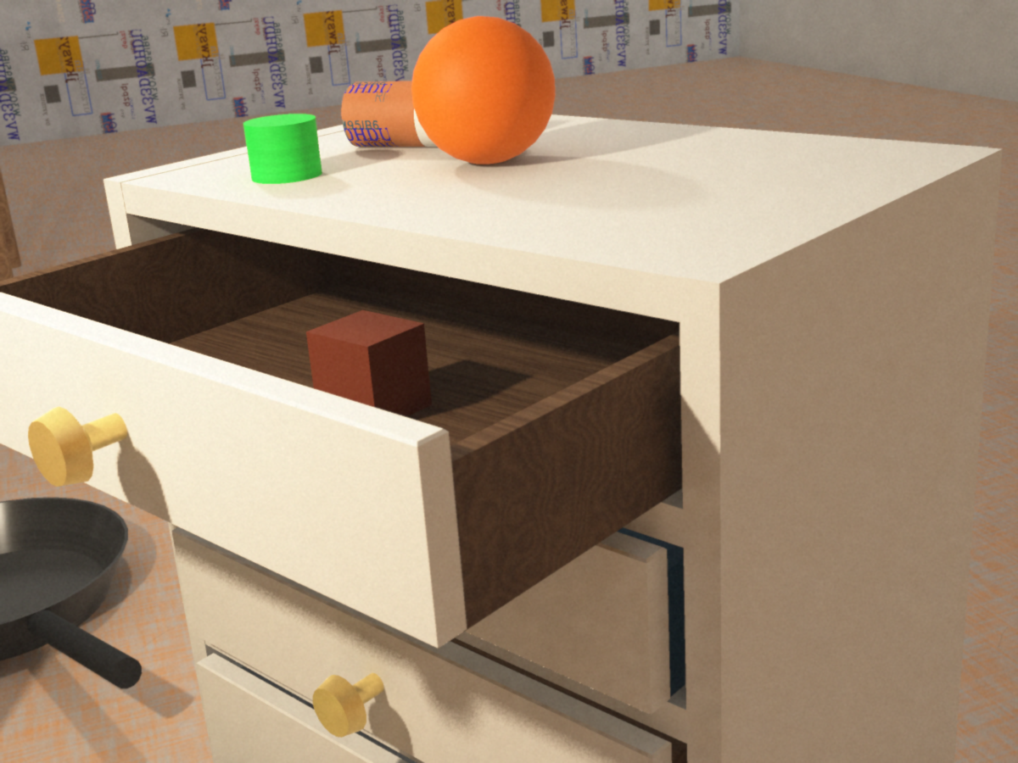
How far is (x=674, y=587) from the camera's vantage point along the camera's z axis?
0.45m

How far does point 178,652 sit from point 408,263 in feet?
2.03

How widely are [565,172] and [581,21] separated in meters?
3.54

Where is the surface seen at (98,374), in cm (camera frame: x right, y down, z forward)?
(-14.5, -0.3, 43.5)

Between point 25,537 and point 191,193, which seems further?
point 25,537

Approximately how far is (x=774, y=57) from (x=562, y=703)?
376.9 cm

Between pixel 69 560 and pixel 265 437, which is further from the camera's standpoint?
pixel 69 560

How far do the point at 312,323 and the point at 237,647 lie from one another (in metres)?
0.17

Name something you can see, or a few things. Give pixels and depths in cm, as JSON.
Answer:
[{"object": "cylinder", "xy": [282, 148], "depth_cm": 56.6}, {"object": "block", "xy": [372, 361], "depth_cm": 48.7}]

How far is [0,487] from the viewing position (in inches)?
51.60

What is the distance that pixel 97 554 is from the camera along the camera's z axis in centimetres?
113.5

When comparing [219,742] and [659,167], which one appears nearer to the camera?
[659,167]

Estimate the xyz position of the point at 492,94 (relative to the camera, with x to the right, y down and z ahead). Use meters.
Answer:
(-0.007, -0.126, 0.541)

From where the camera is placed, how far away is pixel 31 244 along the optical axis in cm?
232.3

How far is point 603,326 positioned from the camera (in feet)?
1.89

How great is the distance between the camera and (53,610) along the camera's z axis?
990mm

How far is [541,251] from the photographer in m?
0.43

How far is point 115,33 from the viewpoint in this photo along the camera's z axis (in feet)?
11.31
